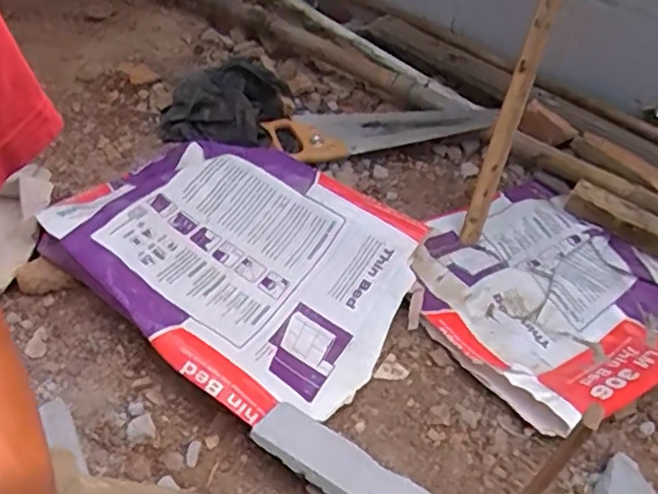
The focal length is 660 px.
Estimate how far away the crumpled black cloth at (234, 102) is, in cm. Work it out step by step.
Endpoints: (165, 107), (292, 107)
Physical size ≈ 23.7 cm
Size in pixels = 292 − 165 = 127 px
Depth = focal length × physical size ÷ size in pixels = 660 × 23.7 ÷ 127 = 123.2 cm
